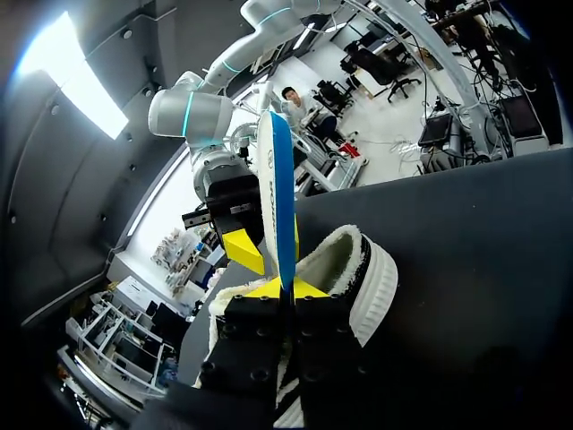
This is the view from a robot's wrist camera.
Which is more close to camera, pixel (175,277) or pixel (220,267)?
pixel (220,267)
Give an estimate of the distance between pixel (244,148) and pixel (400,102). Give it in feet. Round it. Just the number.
8
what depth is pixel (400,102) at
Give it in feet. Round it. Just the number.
7
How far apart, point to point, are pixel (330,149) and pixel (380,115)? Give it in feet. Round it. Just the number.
4
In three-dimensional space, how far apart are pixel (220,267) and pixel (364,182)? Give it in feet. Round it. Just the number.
5
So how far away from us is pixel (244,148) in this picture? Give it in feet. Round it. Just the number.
5
